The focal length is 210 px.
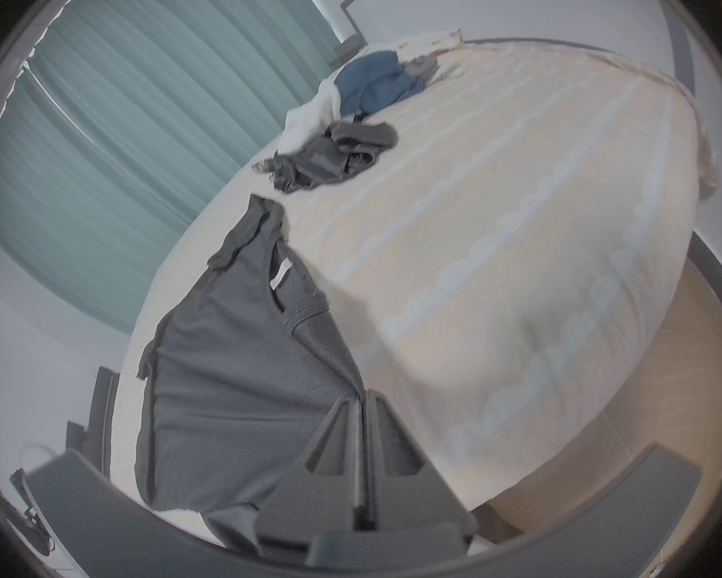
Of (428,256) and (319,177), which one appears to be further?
(319,177)

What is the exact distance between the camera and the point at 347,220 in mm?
219

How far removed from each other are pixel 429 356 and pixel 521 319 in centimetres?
5.6

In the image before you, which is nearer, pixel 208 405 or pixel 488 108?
pixel 208 405

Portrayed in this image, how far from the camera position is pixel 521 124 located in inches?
6.34

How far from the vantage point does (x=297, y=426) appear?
125 mm

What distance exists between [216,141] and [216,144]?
0.023m

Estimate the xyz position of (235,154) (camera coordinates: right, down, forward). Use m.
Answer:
(-0.873, -0.935, 1.168)

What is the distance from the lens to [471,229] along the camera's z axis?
14.1 centimetres

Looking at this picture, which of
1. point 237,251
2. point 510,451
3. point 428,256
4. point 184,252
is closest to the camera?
point 510,451

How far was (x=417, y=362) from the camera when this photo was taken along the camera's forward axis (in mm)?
118

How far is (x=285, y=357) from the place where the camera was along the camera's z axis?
157mm

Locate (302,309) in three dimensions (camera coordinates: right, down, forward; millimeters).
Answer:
(-43, 15, 148)

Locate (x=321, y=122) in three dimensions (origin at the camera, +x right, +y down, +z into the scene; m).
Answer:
(-0.069, -0.291, 0.304)

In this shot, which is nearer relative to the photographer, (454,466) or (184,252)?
(454,466)

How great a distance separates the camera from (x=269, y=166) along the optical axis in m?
0.338

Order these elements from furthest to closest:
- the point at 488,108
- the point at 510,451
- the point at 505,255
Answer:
the point at 488,108, the point at 505,255, the point at 510,451

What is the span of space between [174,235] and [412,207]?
1.924 meters

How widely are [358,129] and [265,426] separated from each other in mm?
344

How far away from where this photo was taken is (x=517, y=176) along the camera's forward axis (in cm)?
14.0

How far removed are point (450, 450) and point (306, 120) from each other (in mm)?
457

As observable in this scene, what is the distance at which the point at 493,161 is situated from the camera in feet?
0.523

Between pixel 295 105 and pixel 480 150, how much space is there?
156.9 centimetres
